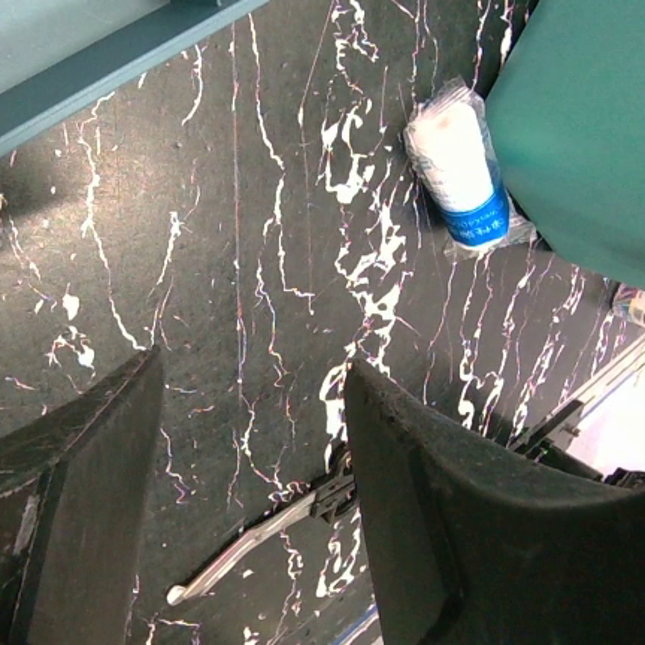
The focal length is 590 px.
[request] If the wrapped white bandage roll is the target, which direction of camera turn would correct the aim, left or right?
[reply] Right
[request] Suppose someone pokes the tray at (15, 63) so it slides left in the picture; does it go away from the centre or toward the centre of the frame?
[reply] Away from the centre
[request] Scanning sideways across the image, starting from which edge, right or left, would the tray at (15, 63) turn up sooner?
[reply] Left
